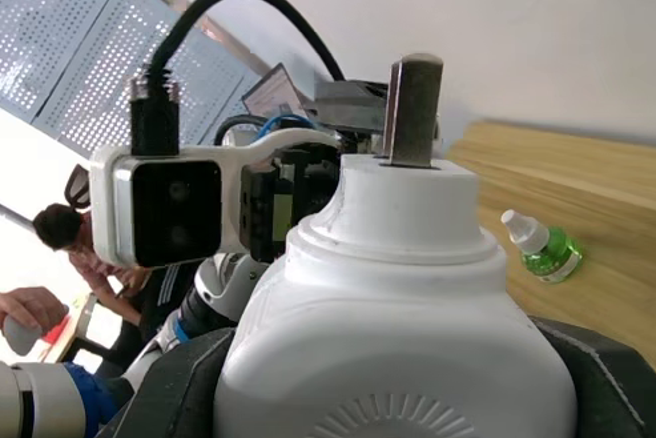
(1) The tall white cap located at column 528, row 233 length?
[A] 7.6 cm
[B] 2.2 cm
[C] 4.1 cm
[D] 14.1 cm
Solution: [C] 4.1 cm
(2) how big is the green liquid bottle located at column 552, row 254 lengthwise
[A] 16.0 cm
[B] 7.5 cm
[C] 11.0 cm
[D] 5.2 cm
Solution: [B] 7.5 cm
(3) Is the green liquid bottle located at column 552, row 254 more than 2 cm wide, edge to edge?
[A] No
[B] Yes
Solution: [B] Yes
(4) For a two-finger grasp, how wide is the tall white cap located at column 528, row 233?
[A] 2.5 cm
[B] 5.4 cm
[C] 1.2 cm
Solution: [A] 2.5 cm
